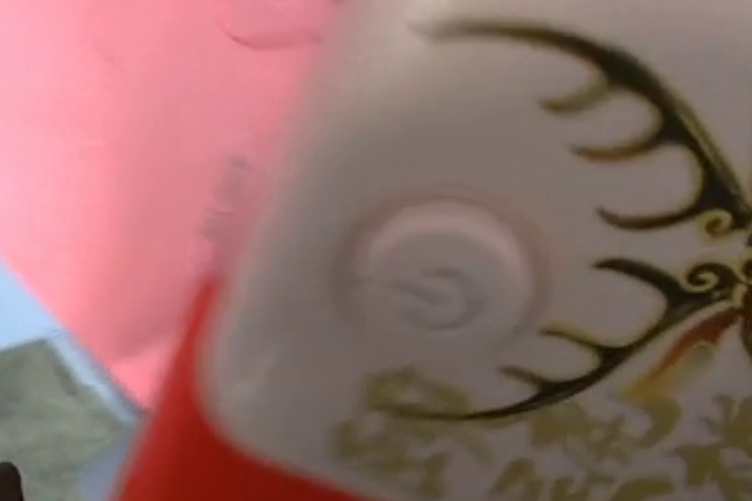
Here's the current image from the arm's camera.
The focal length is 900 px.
Query: To decrease the gap between the deer-print plug at 634,293 and the pink socket block at 62,88 by moving only the deer-print plug at 634,293, do I sweep it right or left in the image?
Result: left
Query: If you scatter-plot the objects' pixel coordinates on matplotlib's default y-up axes without inverting them, which of the deer-print plug at 634,293 or the pink socket block at 62,88 is plotted lower?
Result: the pink socket block
Query: Starting from the centre of the picture, which direction leads away from the pink socket block at 62,88, left or right?
Result: right
Query: Which side edge of the image, left or right, would the deer-print plug at 634,293 reach first if pushed sideways along the shortest route out?
Result: right
Query: Trimming the image upward from its lower edge, which of the deer-print plug at 634,293 or the pink socket block at 62,88 is the first to be trimmed off?
Result: the deer-print plug
